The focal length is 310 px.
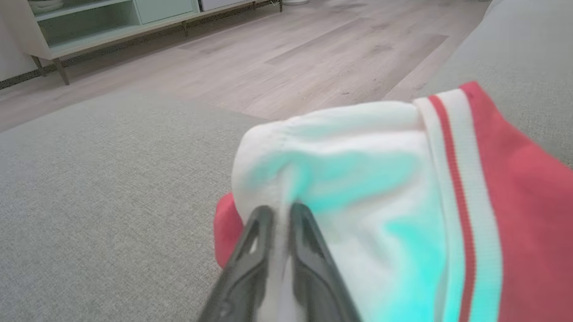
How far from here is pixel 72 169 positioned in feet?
0.909

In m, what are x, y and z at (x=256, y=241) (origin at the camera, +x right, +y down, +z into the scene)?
(-0.008, 0.022, 0.083)

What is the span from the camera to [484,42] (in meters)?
0.631

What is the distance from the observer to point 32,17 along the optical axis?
1.419 meters

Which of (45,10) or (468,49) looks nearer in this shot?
(468,49)

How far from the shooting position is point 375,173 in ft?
0.314

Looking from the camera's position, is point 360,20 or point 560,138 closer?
point 560,138

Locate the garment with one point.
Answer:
[565,241]

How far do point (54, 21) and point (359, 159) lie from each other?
221.0 centimetres

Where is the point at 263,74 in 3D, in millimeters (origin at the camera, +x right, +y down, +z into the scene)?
(-112, -426, 1566)

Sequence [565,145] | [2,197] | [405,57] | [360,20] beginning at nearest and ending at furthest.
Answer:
[2,197]
[565,145]
[405,57]
[360,20]

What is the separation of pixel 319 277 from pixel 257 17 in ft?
9.538

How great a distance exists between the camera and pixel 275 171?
0.097 metres

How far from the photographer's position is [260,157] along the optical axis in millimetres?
97

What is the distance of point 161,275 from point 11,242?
12.6 cm

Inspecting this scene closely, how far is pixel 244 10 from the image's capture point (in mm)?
2928

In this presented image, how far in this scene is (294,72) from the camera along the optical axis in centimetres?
155.8

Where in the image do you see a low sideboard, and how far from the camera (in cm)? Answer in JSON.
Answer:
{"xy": [126, 2], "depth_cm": 181.4}

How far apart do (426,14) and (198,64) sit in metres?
1.801
